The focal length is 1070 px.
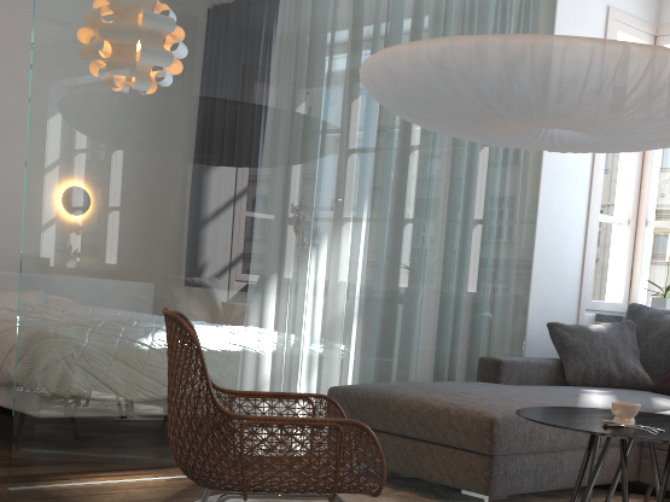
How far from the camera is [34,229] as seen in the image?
395cm

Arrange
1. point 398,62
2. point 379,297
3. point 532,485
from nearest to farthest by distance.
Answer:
1. point 398,62
2. point 532,485
3. point 379,297

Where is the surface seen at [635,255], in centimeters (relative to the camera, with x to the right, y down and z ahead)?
(181, 2, 638)

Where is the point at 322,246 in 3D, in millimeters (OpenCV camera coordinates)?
(-52, -16, 4824)

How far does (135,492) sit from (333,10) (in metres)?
2.25

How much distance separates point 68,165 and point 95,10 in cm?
58

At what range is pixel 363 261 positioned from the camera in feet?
16.4

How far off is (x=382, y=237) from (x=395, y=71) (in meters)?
1.45

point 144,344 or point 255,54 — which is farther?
point 255,54

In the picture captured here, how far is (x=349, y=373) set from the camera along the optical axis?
4.94m

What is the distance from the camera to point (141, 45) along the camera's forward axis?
13.9 feet

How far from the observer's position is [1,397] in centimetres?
499

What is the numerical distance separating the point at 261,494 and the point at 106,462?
3.96 ft

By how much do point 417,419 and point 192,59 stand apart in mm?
1666

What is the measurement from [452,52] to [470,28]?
201 cm

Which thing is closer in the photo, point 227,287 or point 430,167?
point 227,287

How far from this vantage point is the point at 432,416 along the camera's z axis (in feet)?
13.5

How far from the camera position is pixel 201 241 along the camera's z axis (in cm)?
441

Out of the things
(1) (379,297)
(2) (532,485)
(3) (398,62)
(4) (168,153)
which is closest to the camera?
(3) (398,62)

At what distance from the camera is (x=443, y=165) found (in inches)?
209

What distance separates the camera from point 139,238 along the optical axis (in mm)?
4227

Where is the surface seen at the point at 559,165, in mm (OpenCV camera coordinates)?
(1236, -466, 5905)

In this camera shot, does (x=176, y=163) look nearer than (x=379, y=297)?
Yes
